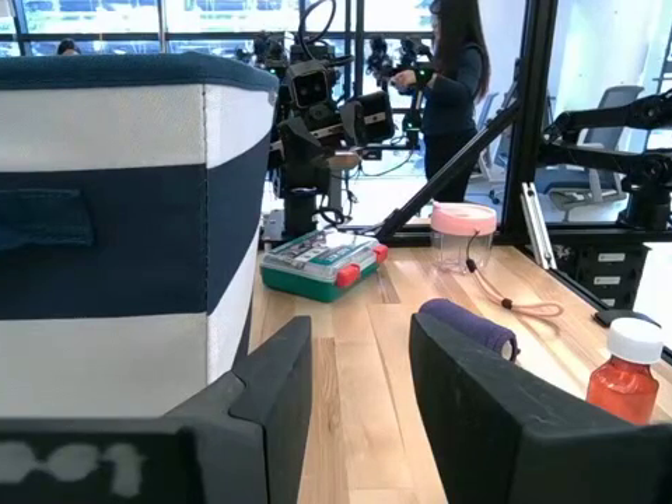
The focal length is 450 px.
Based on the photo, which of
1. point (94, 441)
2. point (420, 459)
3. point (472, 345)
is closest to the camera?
point (94, 441)

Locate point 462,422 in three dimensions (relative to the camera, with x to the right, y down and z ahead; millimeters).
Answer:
(21, 29, 76)

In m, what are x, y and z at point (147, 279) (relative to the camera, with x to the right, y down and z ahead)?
(-0.083, 0.012, 0.197)

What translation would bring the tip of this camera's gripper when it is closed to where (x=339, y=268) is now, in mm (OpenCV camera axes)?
(-3, 1, 481)

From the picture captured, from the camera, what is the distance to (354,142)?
22.57 inches

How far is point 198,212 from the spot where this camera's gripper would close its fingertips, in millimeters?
106

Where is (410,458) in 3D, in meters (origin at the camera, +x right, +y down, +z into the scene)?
(0.055, 0.153, 0.334)

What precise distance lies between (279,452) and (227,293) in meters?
0.179

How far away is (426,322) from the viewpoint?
9.9 cm

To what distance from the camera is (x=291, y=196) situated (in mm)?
751

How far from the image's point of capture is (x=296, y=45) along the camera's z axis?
2.082 ft

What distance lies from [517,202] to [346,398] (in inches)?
21.44

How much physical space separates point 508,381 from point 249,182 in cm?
21.3

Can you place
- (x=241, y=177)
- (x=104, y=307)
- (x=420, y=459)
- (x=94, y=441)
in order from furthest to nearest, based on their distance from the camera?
(x=420, y=459)
(x=241, y=177)
(x=104, y=307)
(x=94, y=441)

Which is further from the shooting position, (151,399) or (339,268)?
(339,268)

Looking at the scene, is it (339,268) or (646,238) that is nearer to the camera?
(339,268)

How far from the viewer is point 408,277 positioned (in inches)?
26.45

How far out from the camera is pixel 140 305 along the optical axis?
203mm

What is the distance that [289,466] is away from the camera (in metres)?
0.071

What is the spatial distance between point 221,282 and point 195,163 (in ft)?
0.221

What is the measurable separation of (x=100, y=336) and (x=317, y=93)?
45.4cm

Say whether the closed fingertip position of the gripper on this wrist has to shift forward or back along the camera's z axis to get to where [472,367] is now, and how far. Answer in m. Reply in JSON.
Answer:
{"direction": "back", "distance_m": 0.033}

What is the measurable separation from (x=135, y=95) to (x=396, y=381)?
0.342m

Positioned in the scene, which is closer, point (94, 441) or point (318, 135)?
point (94, 441)

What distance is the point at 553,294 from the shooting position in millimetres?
614

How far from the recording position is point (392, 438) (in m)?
0.352

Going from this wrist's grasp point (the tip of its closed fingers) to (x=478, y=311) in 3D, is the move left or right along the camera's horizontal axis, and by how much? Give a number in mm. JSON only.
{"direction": "right", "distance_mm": 169}
